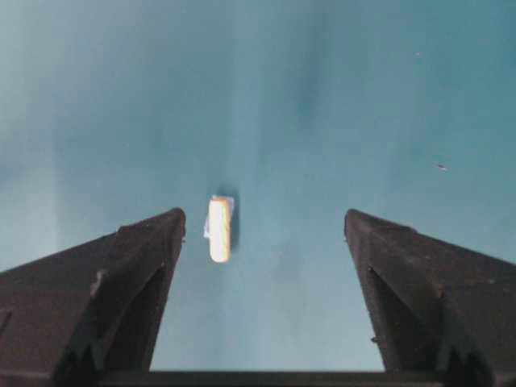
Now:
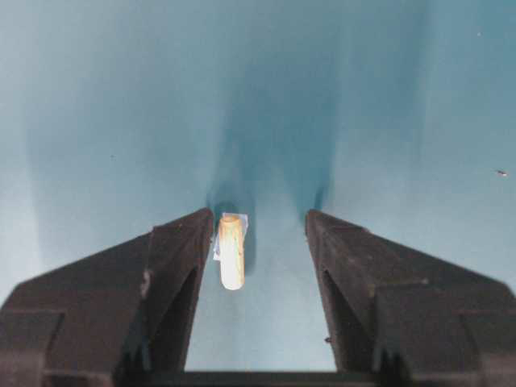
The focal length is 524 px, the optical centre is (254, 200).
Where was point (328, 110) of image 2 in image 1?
[299, 114]
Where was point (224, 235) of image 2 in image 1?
[213, 213]
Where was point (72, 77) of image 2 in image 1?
[98, 81]
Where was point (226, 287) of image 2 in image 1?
[213, 259]
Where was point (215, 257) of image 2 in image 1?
[205, 234]
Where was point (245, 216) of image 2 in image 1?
[231, 198]
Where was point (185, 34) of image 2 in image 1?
[188, 51]
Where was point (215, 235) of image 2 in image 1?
[206, 215]
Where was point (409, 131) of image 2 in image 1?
[363, 132]
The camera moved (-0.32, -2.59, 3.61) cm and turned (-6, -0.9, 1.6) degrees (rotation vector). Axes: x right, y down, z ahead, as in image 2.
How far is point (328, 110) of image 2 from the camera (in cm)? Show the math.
Same point in image 1: (299, 114)
Lens distortion: small
Corrected for the turn = (299, 114) rotated by (6, 0.9, -1.6) degrees = (305, 55)
Disparity in y = 55 - 110 = -55 px
Pixels from centre = 55 - 200 = -145 px
Depth = (focal length * move down - pixels from centre * move ahead) / disparity = (524 * (-2.59) - (-145) * 3.61) / (-55) = (-1357.16 - (-523.45)) / (-55) = -833.71 / (-55) = 15.2 cm
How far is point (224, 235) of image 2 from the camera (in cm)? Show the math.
Same point in image 1: (213, 213)
Lens distortion: small
Corrected for the turn = (213, 213) rotated by (6, 0.9, -1.6) degrees = (221, 159)
Disparity in y = 159 - 235 = -76 px
Pixels from centre = 159 - 200 = -41 px
Depth = (focal length * move down - pixels from centre * move ahead) / disparity = (524 * (-2.59) - (-41) * 3.61) / (-76) = (-1357.16 - (-148.01)) / (-76) = -1209.15 / (-76) = 15.9 cm
